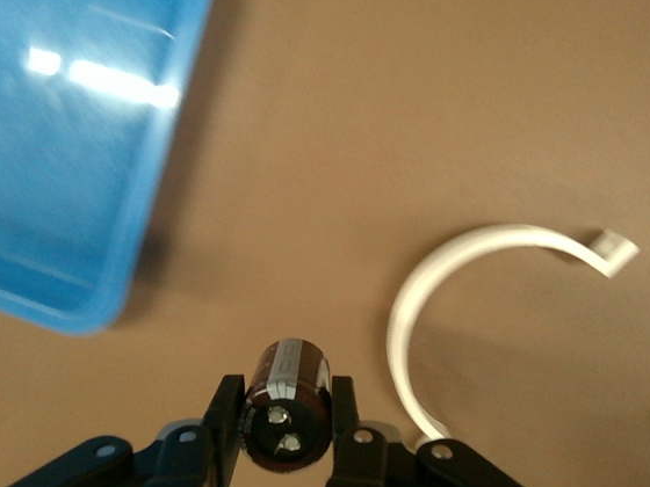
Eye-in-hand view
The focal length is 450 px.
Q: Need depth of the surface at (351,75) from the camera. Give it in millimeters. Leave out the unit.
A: 286
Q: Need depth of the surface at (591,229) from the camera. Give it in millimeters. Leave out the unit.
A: 296
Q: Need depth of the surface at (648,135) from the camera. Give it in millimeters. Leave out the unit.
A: 286
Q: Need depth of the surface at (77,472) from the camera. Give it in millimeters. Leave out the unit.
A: 99
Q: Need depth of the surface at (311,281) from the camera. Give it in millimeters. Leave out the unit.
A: 308
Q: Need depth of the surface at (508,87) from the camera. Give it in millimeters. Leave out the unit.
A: 284
